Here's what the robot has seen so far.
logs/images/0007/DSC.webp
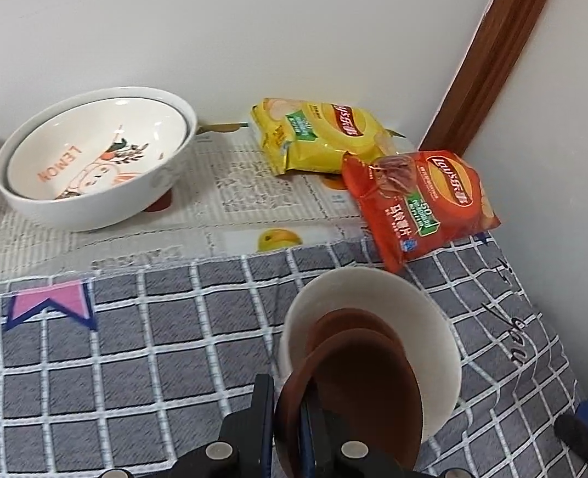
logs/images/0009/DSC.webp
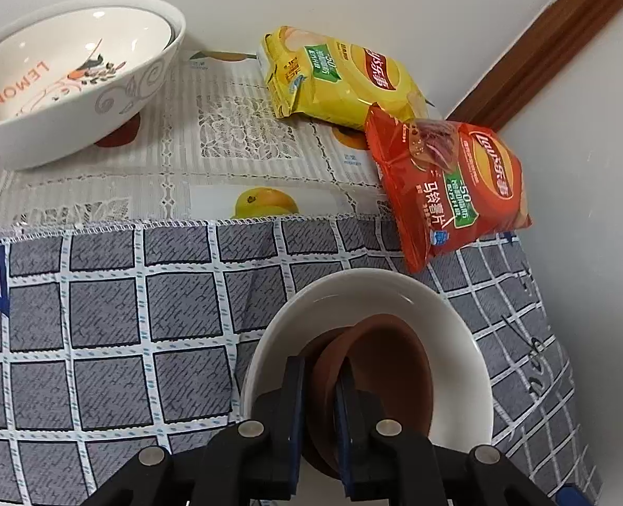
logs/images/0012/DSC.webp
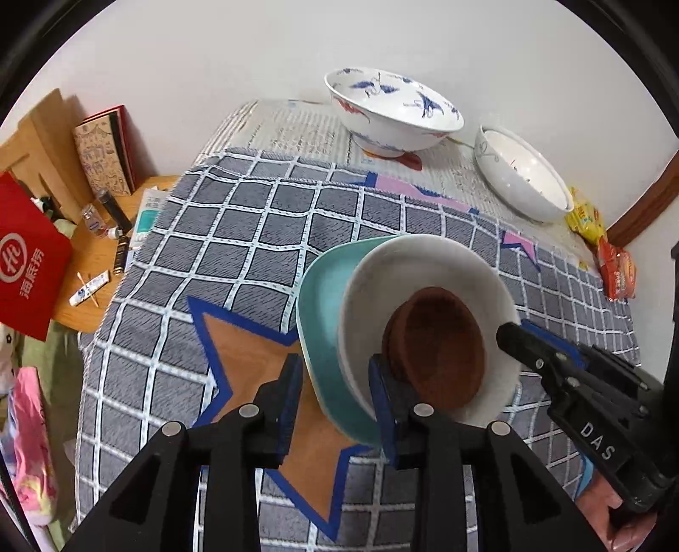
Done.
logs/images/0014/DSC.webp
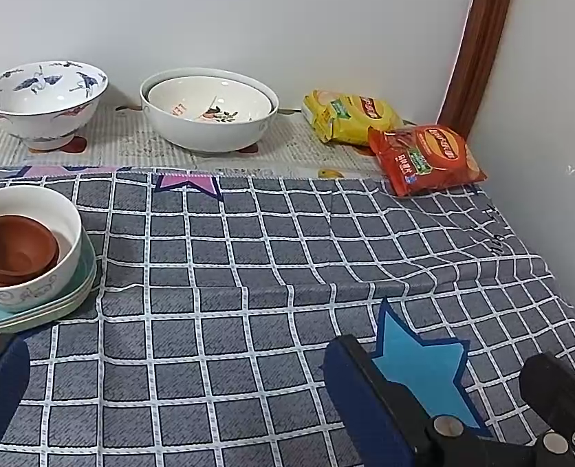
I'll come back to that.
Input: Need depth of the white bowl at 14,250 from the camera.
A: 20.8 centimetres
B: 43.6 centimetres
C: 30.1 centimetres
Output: C
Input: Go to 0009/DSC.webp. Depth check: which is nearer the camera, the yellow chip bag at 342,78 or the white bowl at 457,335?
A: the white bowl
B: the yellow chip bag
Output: A
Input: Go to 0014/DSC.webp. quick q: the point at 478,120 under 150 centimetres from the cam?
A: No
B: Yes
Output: B
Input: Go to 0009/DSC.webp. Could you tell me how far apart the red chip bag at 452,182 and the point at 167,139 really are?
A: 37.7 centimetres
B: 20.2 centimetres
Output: B
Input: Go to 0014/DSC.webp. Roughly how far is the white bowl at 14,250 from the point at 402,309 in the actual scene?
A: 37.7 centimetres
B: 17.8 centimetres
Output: A
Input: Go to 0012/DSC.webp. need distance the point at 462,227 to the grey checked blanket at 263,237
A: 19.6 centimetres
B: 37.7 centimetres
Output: A
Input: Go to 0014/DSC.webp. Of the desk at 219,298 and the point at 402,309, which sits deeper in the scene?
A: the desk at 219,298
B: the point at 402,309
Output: B
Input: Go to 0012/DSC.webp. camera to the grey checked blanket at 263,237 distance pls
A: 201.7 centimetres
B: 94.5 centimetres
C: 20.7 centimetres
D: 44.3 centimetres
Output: C
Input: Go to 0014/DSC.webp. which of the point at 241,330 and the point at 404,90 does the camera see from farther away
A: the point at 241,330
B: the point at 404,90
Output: B
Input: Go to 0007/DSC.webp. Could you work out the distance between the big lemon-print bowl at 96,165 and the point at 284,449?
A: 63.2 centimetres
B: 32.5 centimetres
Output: B
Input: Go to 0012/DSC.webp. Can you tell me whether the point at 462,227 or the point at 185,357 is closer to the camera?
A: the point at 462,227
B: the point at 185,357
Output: B
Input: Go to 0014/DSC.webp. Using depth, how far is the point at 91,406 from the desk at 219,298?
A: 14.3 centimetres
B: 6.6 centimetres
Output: A
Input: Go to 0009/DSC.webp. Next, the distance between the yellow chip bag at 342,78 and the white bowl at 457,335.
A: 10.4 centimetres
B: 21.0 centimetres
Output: B
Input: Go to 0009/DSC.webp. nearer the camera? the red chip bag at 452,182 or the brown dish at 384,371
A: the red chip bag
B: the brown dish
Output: B
